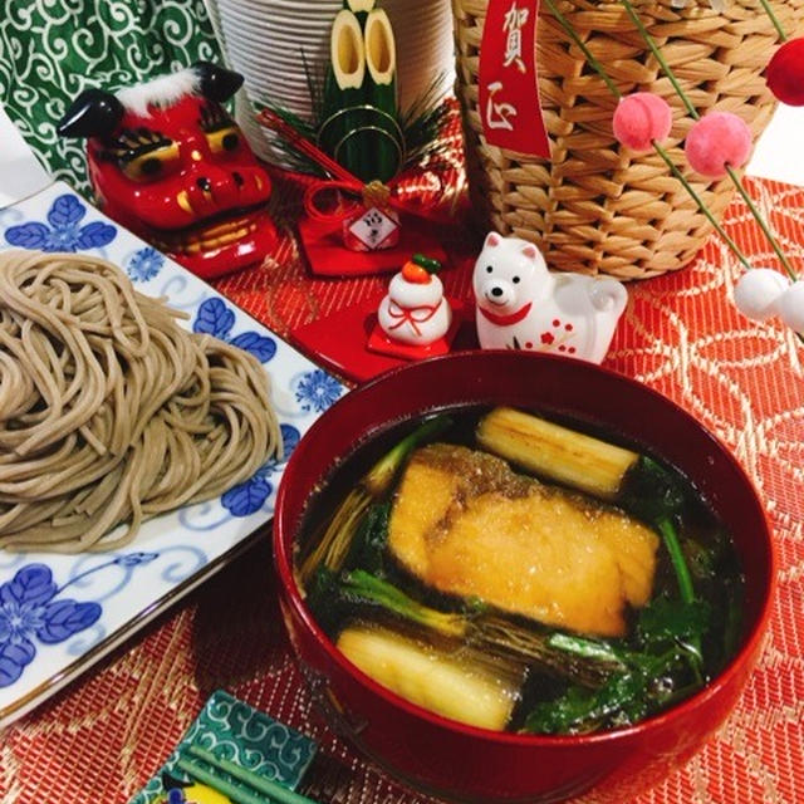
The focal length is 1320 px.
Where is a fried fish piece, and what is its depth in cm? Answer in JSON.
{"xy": [519, 542], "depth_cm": 32.2}
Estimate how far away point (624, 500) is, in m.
0.338
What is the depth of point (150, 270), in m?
0.440
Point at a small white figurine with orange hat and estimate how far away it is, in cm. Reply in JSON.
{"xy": [413, 313], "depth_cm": 42.2}
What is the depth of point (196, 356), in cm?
40.1
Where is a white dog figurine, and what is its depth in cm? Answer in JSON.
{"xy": [542, 303], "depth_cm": 40.4}
